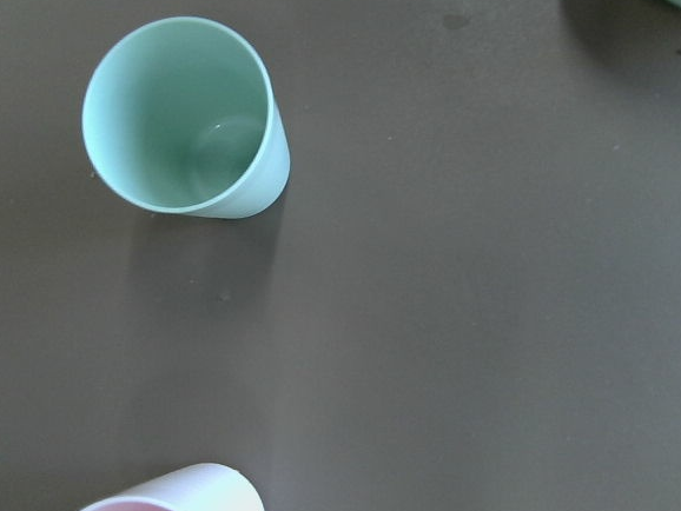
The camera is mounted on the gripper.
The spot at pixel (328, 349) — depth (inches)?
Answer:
10.7 inches.
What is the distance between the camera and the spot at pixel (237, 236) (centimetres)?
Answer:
28.3 centimetres.
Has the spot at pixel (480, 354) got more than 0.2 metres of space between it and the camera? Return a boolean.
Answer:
True
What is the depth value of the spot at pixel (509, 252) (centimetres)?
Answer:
26.7 centimetres.
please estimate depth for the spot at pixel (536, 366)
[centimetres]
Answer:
26.1 centimetres.
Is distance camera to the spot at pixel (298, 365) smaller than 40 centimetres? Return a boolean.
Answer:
True
